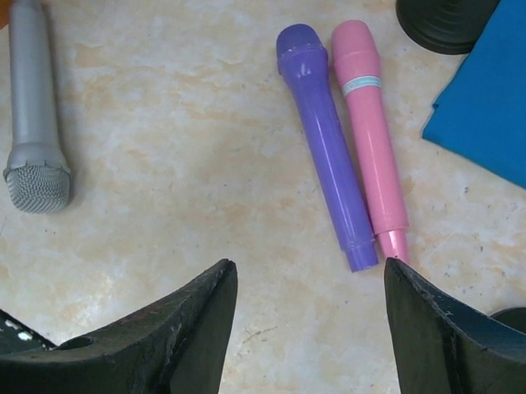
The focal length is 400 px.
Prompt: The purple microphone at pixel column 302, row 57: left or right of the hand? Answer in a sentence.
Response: With the gripper as reference, the purple microphone at pixel column 302, row 57 sits to the left.

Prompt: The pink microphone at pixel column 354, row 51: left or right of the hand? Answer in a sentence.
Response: With the gripper as reference, the pink microphone at pixel column 354, row 51 sits to the right.

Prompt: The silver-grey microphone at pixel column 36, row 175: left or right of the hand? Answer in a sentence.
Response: With the gripper as reference, the silver-grey microphone at pixel column 36, row 175 sits to the left.

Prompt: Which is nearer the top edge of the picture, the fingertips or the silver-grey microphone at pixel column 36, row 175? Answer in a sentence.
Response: The silver-grey microphone at pixel column 36, row 175 is closer to the top edge than the fingertips.

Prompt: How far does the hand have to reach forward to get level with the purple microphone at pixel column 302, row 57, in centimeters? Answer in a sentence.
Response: Along the gripper's pointing direction, the purple microphone at pixel column 302, row 57 lies ahead of the fingertips by 25.3 centimeters.

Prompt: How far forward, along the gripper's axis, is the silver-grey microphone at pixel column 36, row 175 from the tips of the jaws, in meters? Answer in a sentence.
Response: Projected onto the approach axis, the distance from the fingertips to the silver-grey microphone at pixel column 36, row 175 comes to 0.157 meters.

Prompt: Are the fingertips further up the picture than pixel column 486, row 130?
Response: No.

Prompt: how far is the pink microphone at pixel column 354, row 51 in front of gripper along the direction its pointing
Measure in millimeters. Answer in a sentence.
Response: Along the tool axis, the pink microphone at pixel column 354, row 51 sits beyond the tool tip by 262 millimeters.

